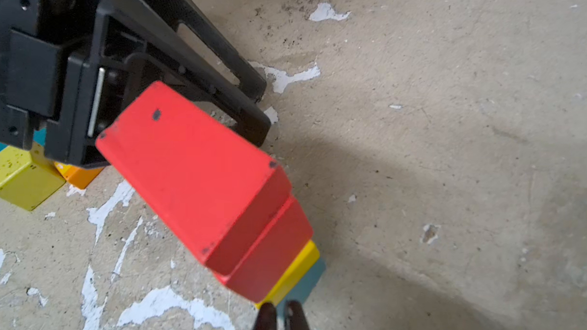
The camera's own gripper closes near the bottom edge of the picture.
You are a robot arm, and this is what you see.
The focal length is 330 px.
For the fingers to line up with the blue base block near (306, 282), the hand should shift 0.013 meters to the right.
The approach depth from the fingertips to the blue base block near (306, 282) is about 0.033 meters.
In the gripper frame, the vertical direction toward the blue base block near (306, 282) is down.
